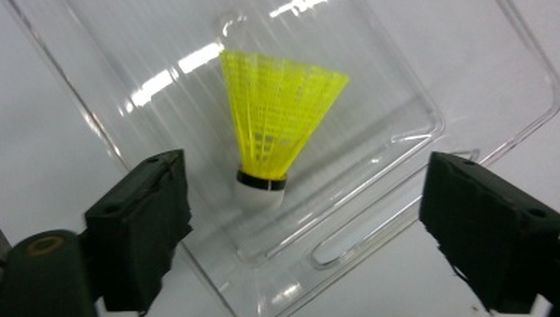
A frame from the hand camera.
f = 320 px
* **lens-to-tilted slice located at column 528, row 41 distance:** Not in frame
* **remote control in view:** No
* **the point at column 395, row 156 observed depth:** 20 centimeters
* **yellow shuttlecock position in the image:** column 280, row 116
